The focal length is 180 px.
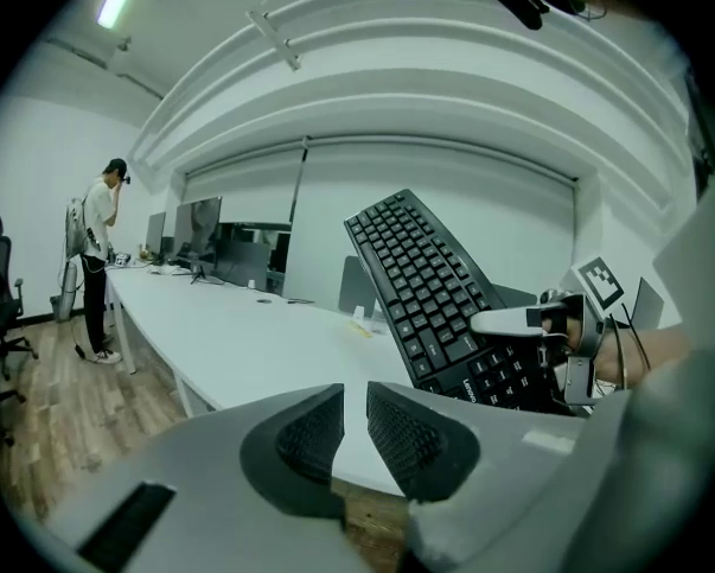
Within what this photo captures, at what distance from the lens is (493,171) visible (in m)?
0.763

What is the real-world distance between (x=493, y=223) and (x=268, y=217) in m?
1.438

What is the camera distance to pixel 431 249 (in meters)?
0.239

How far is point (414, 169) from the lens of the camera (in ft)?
2.932

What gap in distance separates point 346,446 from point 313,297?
0.973 m

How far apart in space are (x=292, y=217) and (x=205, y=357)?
104.7cm

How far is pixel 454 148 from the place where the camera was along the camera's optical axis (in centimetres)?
81.0

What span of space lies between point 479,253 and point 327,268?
858 millimetres

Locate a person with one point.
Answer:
[99, 272]

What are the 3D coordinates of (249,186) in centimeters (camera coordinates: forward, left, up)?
(124.7, 88.8, 82.8)

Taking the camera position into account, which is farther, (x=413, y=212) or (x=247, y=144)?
(x=247, y=144)

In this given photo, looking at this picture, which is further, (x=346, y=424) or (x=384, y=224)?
(x=384, y=224)

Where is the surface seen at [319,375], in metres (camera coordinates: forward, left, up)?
(0.334, 0.077, -0.179)

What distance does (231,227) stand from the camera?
132.3 centimetres

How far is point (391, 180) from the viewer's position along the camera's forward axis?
935 millimetres

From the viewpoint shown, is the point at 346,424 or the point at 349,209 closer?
the point at 346,424

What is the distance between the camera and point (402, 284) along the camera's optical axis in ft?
0.771

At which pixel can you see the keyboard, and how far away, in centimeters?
(435, 288), 21.3 centimeters

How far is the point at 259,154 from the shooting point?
1190mm
